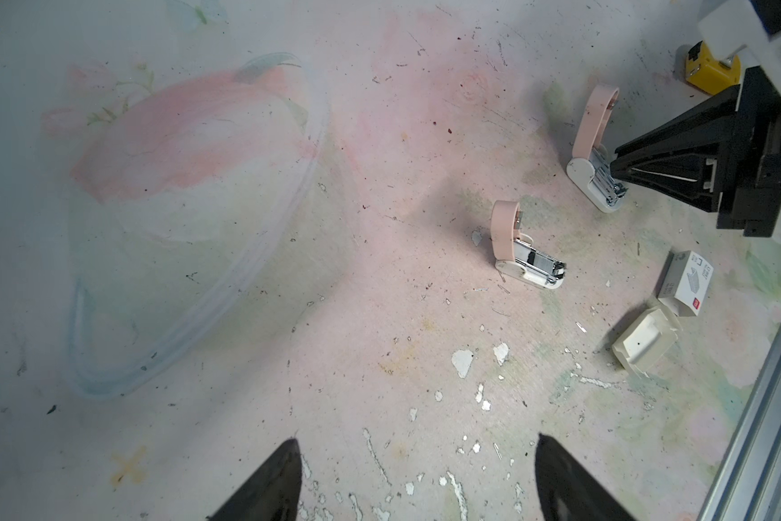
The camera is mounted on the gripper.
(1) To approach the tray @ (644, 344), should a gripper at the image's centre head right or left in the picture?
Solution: right
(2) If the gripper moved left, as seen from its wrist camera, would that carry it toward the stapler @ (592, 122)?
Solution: no
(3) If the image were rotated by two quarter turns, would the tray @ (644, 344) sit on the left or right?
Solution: left
